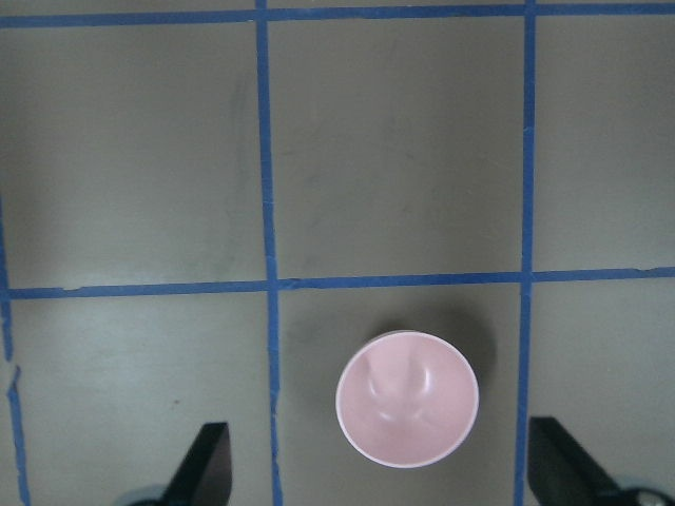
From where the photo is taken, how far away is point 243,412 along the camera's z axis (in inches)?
18.19

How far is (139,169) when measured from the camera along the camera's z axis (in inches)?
16.97

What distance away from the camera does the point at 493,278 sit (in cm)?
45.3

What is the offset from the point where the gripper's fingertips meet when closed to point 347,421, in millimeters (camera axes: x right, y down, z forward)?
(-5, 87, 264)

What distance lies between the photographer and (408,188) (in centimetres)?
44.0

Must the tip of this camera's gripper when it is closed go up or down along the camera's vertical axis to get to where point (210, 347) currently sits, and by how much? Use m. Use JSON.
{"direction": "down", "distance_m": 0.028}

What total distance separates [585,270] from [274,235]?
289 mm

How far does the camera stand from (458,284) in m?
0.45

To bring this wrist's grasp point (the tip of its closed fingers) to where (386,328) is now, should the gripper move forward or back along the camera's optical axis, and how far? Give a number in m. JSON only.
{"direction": "forward", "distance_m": 0.297}

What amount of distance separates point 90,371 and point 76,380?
0.051ft

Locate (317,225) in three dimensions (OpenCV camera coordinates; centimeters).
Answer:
(-1.9, -2.7, 44.2)

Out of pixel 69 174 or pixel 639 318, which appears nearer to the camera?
pixel 69 174

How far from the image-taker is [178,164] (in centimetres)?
43.2

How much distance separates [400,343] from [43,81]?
0.39 meters

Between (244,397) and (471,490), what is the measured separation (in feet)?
0.79

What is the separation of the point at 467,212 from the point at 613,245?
0.459 ft

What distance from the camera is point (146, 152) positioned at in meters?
0.43

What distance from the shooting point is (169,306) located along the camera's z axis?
1.466 ft

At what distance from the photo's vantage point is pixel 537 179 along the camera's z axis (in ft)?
1.45

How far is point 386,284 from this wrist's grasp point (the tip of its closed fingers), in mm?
294

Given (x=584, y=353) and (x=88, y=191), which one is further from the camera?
(x=584, y=353)

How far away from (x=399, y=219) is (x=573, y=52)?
0.693 feet

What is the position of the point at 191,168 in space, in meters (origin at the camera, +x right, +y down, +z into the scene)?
(-0.130, -0.076, 0.432)

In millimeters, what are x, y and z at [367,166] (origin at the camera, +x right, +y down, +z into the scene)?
(26, -79, 436)

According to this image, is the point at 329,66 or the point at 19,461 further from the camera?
the point at 19,461
